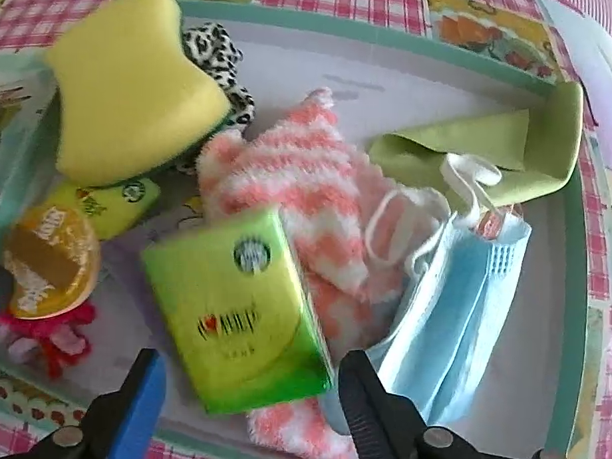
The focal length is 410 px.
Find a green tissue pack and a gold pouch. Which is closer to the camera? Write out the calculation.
Green tissue pack: pixel (241, 306), depth ≈ 12.5 cm
Gold pouch: pixel (51, 261), depth ≈ 15.6 cm
Compare the depths: 12.5 < 15.6
Closer to the camera: green tissue pack
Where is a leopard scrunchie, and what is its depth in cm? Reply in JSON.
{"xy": [213, 47], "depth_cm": 19.6}
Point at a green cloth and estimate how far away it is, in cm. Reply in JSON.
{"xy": [494, 148], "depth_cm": 18.8}
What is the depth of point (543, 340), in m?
0.161
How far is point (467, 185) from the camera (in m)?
0.139
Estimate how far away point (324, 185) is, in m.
0.136
